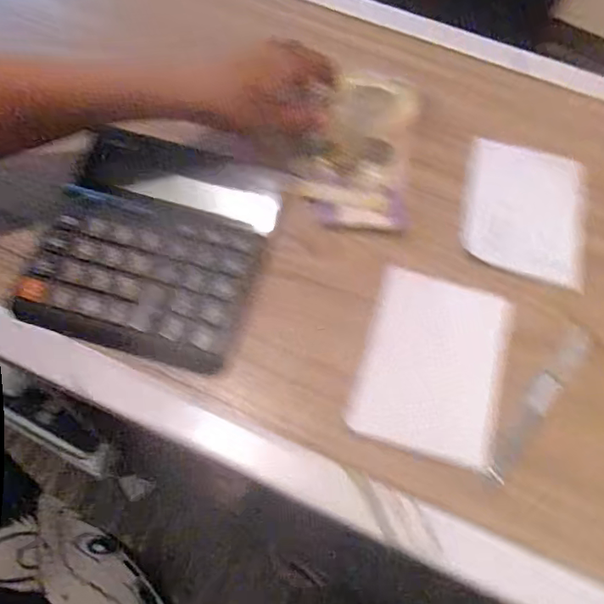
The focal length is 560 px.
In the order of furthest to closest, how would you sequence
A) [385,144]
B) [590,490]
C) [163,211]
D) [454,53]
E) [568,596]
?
1. [454,53]
2. [385,144]
3. [163,211]
4. [590,490]
5. [568,596]

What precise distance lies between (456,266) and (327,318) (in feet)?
0.345

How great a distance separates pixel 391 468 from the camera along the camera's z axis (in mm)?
345

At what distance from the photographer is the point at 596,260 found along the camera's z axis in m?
0.423

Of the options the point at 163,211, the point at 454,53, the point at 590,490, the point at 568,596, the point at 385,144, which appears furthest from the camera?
the point at 454,53

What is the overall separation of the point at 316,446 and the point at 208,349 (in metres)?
0.093

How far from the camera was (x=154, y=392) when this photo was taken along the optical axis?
0.361 meters

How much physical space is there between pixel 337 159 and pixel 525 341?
198 mm

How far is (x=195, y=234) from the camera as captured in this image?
393mm

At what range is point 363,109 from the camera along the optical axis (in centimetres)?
46.2

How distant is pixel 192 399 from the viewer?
14.15 inches

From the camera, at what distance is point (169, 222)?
15.63 inches

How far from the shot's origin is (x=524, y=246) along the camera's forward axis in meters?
0.420

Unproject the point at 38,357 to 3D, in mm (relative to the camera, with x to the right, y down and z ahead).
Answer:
(-174, 37, 368)

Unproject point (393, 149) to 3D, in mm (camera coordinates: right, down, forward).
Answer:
(74, -123, 452)

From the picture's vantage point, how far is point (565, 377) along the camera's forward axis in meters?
0.371

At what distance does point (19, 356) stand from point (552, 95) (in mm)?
483

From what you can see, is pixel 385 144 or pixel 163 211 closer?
pixel 163 211

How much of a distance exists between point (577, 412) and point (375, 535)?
0.156 m

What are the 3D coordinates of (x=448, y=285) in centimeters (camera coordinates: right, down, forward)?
(10.5, -1.2, 40.2)

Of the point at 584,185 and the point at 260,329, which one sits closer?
the point at 260,329

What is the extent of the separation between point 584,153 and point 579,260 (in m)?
0.111

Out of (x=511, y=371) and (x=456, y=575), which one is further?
(x=511, y=371)
